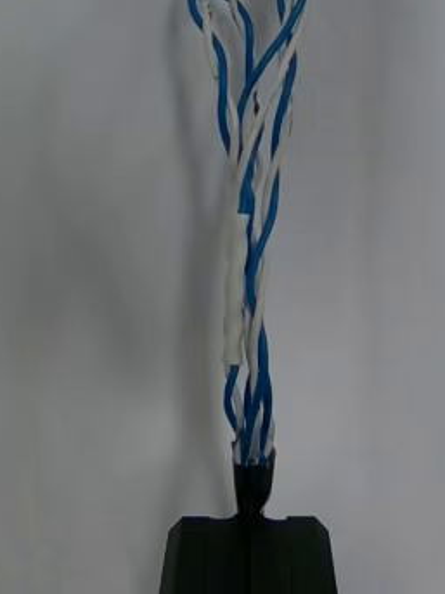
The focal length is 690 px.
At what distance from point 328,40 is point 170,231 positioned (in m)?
0.041

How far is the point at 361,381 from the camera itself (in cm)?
13.2

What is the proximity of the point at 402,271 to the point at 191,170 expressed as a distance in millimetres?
43

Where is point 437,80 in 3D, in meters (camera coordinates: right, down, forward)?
(0.036, -0.036, 0.111)

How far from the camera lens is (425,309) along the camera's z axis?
12.7 centimetres

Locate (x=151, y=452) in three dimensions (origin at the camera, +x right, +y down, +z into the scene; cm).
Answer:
(-1.3, 2.9, 13.3)

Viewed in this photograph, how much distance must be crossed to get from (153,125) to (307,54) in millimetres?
28

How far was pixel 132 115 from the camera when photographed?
109mm

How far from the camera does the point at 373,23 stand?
106 millimetres

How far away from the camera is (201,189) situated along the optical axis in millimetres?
115

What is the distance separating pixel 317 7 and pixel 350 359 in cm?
6.4

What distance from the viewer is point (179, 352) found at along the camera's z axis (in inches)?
4.96

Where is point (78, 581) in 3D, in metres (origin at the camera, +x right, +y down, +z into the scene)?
(-0.028, 0.055, 0.143)

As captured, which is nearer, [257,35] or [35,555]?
[257,35]

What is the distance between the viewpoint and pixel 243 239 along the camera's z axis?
117 mm

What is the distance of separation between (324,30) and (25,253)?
0.062 meters

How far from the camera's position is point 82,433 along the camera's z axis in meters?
0.131

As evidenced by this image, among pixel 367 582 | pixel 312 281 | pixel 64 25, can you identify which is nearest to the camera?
pixel 64 25

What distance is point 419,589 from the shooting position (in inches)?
5.92

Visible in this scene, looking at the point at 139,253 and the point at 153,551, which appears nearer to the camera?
the point at 139,253

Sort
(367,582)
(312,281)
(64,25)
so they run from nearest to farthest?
(64,25)
(312,281)
(367,582)

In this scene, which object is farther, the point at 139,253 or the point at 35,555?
the point at 35,555
